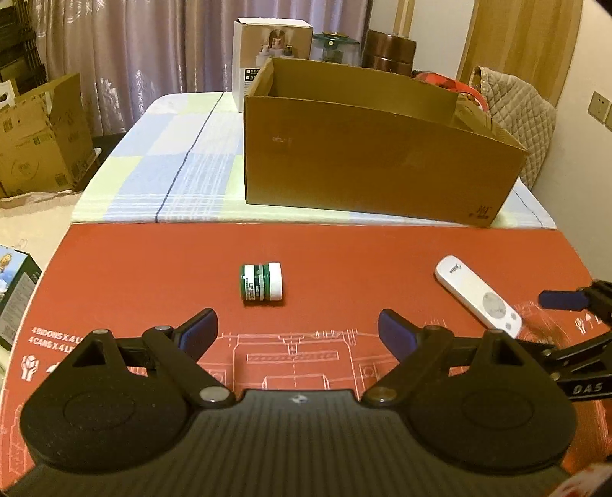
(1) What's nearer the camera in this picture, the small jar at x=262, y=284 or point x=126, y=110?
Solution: The small jar at x=262, y=284 is in front.
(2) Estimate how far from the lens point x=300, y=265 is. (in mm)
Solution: 270 millimetres.
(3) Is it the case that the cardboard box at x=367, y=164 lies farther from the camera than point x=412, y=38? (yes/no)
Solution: no
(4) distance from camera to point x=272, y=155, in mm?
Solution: Close to 274 millimetres.
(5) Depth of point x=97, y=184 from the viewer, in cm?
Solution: Close to 32.4 centimetres.
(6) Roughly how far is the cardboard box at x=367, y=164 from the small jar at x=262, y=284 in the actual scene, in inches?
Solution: About 6.3 inches, straight-line.
